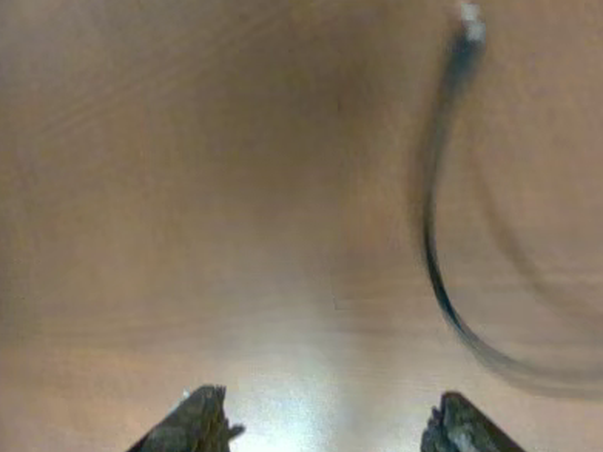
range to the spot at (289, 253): 28 cm
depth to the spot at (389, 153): 23 cm
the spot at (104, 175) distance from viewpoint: 39 cm
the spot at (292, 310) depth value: 29 cm
